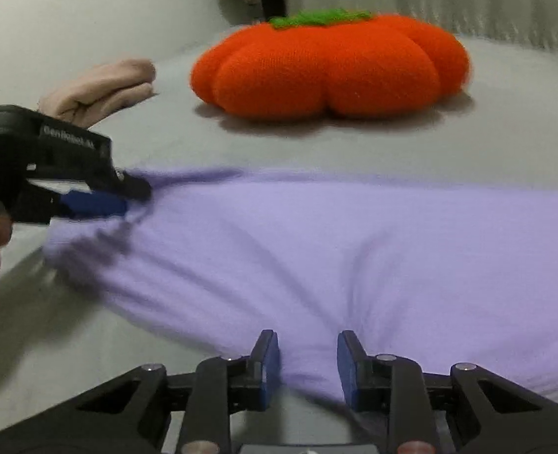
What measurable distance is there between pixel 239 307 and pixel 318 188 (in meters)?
0.11

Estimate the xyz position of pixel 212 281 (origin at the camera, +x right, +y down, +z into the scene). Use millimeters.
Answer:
(-36, 29, 194)

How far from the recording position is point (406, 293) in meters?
0.17

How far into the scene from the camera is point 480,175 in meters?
0.26

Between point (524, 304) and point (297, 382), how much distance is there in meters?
0.12

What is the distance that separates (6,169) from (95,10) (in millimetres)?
1815

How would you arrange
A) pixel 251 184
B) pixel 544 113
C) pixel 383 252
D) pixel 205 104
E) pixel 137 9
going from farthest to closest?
pixel 137 9
pixel 205 104
pixel 544 113
pixel 251 184
pixel 383 252

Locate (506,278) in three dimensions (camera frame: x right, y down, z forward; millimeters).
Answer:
(119, 26, 166)

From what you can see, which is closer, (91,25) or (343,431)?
(343,431)

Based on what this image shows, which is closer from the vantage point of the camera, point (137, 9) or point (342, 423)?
point (342, 423)

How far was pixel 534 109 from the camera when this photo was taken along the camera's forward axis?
39.3 centimetres

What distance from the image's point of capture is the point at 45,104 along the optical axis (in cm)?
61.1

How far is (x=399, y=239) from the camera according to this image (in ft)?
0.67

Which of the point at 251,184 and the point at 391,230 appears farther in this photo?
the point at 251,184

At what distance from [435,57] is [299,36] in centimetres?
15.5

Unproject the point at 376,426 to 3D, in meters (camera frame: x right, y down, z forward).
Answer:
(0.036, 0.074, 0.119)

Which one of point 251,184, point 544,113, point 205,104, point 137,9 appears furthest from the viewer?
point 137,9

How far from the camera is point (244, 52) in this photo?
1.248 ft

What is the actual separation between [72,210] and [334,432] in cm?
23.3

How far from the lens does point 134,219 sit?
0.847 ft

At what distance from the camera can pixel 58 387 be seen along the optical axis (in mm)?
152

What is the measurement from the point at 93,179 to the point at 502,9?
2.28m

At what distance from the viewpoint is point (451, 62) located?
36.4cm
